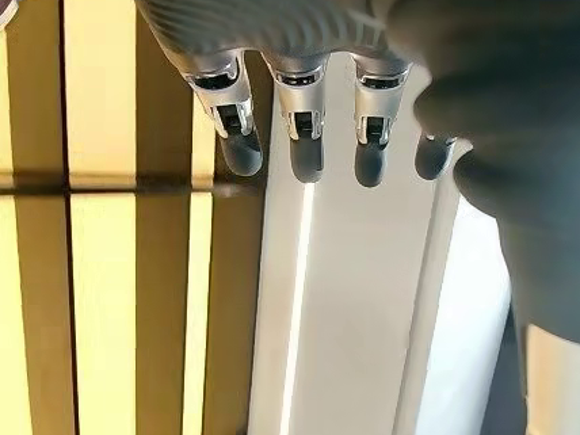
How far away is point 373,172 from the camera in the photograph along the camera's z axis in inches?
6.70

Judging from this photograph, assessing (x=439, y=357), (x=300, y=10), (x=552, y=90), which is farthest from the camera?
(x=439, y=357)

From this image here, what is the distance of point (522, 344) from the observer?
67 mm

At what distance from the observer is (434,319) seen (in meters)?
0.598

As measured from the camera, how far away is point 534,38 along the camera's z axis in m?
0.049

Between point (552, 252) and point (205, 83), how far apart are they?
90 millimetres

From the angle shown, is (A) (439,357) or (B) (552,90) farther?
(A) (439,357)

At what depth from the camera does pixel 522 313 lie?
0.214 ft

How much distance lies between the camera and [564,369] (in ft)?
0.203

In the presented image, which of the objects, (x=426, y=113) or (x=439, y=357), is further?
(x=439, y=357)

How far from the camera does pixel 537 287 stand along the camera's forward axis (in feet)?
0.201

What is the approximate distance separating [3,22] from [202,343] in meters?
0.514

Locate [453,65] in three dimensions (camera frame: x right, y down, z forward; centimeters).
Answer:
(2.2, -2.0, 5.8)

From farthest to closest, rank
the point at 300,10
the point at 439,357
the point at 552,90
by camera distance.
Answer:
1. the point at 439,357
2. the point at 300,10
3. the point at 552,90

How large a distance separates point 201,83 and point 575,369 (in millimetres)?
103

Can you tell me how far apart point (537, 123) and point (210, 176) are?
668 millimetres

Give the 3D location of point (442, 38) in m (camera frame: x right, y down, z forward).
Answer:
(0.020, -0.023, 0.057)

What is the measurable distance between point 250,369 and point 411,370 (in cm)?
34.7

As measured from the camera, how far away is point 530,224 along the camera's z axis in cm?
5.8

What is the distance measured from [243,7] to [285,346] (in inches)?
29.15

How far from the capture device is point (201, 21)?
0.084 m

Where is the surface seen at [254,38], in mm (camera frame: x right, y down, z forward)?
(-7, -34, 86)

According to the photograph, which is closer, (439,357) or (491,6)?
(491,6)
